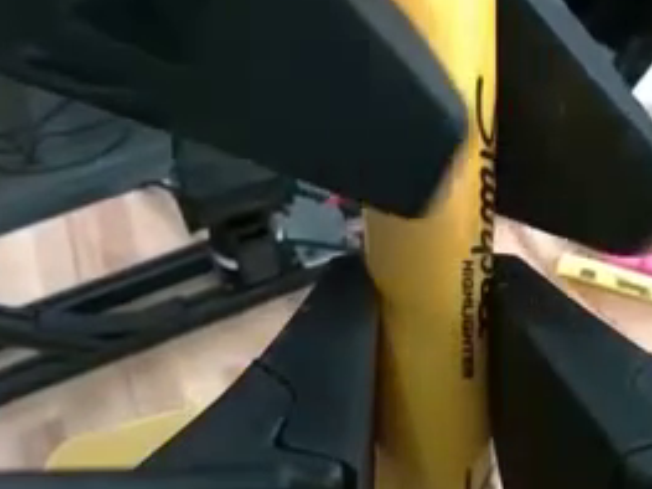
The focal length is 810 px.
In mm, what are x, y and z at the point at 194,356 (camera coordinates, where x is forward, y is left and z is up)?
(637, 100, -84)

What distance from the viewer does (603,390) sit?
0.070 meters

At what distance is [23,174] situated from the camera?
70.63 inches

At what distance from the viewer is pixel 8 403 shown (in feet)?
2.063

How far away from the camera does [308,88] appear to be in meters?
0.075

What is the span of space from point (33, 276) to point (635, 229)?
0.690 meters

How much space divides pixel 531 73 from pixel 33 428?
58.5cm

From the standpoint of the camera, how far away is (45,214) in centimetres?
178.6

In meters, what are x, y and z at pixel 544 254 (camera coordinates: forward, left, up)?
(0.660, -0.180, -0.007)

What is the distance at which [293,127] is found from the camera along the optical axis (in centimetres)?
7.7

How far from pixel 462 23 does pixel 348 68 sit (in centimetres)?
2.2

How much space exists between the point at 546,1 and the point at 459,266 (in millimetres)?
37

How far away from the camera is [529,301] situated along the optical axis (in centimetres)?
9.0

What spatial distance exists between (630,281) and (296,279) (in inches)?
10.39

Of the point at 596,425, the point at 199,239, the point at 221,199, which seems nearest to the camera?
the point at 596,425

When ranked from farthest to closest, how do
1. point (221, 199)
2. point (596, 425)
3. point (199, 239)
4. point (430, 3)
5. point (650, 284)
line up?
point (199, 239) > point (650, 284) > point (221, 199) > point (430, 3) > point (596, 425)

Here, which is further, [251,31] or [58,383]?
[58,383]

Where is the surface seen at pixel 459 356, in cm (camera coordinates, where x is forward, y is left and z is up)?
(9.3, -1.5, -1.3)

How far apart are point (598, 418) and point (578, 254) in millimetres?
618

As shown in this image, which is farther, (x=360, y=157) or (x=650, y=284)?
(x=650, y=284)

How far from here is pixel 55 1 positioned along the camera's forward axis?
4.07 inches

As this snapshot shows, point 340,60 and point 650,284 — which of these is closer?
point 340,60

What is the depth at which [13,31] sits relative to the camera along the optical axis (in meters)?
0.105
